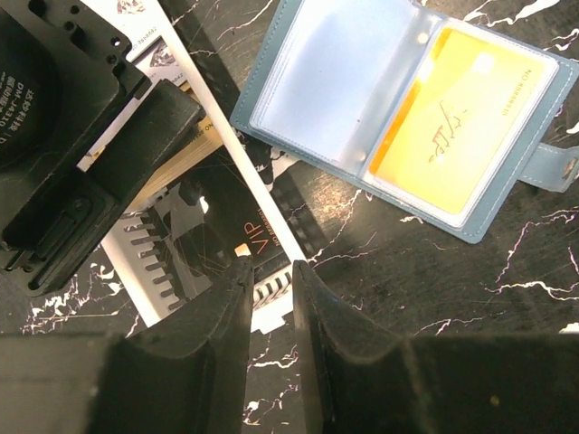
The point at (10, 196) has a depth from the camera of 5.2 inches.
The distance between the lens and the point at (328, 265) is 9.5 inches.
The actual distance between the point at (66, 175) and the point at (267, 48) is close to 5.3 inches.
Weighing the point at (121, 320) against the point at (267, 48) for camera distance, the nearer is the point at (267, 48).
The camera sees the point at (66, 175) at a depth of 5.5 inches.
Measured from the camera, the point at (391, 220) is 9.1 inches away.
